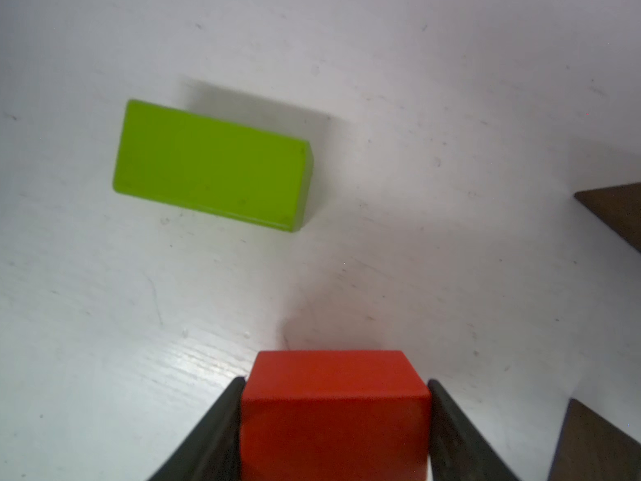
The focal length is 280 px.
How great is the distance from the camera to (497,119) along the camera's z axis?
4.68 inches

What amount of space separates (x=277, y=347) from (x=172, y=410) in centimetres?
5.3

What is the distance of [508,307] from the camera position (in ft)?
0.404

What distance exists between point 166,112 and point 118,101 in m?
0.042

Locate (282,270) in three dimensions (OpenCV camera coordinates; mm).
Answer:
(-16, 12, 122)

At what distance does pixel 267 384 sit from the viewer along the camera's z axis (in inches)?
3.35

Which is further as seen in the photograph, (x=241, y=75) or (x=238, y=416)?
(x=241, y=75)

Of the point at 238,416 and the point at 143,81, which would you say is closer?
the point at 238,416

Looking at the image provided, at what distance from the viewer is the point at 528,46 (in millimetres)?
118

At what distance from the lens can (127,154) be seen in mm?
92

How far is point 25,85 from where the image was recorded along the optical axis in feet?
0.379

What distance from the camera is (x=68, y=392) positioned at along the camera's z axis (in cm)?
12.2

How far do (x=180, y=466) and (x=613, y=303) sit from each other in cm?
17.8

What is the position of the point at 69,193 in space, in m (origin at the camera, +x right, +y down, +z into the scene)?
(-0.103, -0.018, 0.117)

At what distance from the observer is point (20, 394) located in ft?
0.401

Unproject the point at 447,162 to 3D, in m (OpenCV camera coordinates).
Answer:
(0.056, -0.032, 0.119)

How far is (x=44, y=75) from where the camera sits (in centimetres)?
11.5

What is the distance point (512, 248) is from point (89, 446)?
20.3 centimetres

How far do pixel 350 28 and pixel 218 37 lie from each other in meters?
0.055

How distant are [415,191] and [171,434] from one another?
147mm

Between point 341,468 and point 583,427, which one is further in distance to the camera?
point 583,427
